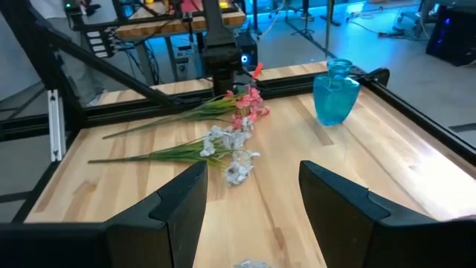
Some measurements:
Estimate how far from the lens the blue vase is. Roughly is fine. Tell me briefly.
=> Around 455 millimeters.
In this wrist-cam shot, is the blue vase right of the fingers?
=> Yes
